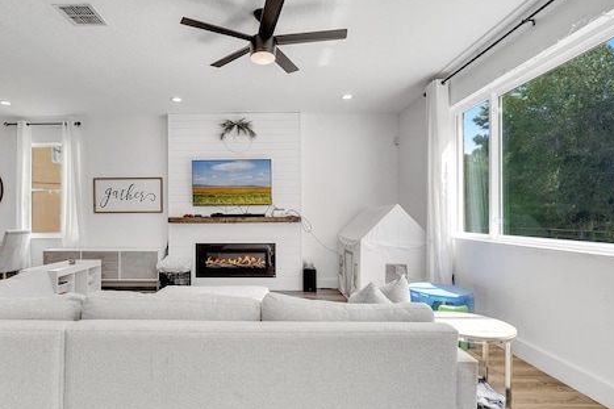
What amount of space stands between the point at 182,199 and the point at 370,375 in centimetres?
432

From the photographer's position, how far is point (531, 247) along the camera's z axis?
2.96 m

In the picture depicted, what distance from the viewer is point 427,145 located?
4.23 meters

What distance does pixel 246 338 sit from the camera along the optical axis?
1364 mm

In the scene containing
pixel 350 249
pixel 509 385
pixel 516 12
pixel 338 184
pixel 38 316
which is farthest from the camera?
pixel 338 184

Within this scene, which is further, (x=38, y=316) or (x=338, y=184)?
(x=338, y=184)

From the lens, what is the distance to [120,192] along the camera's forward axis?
5.21 metres

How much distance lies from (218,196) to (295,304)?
3809 millimetres

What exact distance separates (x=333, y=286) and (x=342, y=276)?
482 mm

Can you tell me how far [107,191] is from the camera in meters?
5.19

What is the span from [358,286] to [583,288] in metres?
2.07

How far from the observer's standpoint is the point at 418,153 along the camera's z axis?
4.85m

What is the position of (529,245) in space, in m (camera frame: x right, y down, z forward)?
(1.68, 0.32, 3.03)

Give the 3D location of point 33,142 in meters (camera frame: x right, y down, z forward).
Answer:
(-4.22, -0.95, 5.14)

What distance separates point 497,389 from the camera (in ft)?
7.92

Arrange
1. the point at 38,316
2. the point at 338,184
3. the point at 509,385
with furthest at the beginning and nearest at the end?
the point at 338,184 > the point at 509,385 > the point at 38,316

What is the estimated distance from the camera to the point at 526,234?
3.22 metres

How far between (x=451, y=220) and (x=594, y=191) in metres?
1.45

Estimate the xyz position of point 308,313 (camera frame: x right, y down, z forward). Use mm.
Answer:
(-2, 456, 1515)

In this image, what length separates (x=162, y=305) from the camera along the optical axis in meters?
1.49

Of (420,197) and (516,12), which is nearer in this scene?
(516,12)

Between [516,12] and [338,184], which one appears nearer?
[516,12]

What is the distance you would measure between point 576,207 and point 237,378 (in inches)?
102
